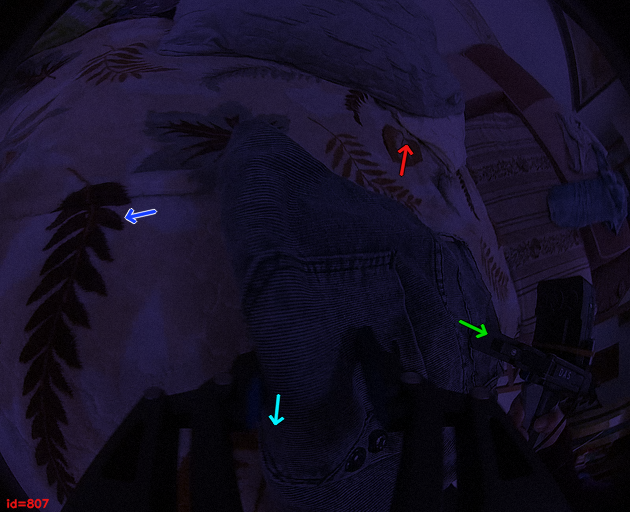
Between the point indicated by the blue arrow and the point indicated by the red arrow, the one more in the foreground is the point indicated by the blue arrow.
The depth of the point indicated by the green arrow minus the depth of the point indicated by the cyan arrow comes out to 2.4in.
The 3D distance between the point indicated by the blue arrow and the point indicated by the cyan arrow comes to 5.5in.
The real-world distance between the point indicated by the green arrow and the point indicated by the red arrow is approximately 15.5in.
